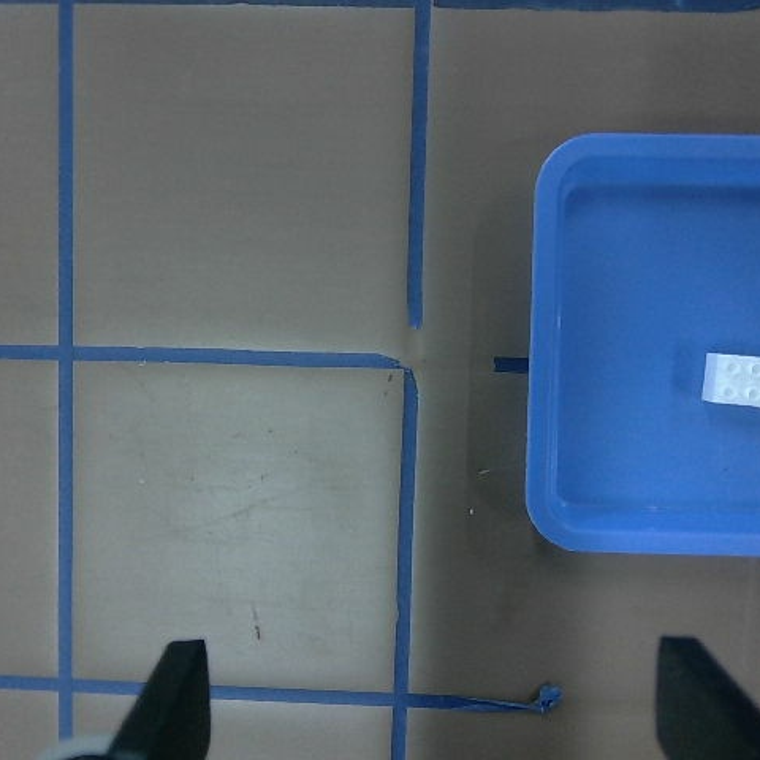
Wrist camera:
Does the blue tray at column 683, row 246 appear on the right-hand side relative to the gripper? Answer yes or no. yes
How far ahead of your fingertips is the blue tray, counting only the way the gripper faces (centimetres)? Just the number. 34.7
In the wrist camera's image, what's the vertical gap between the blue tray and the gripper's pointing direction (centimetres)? up by 11.1
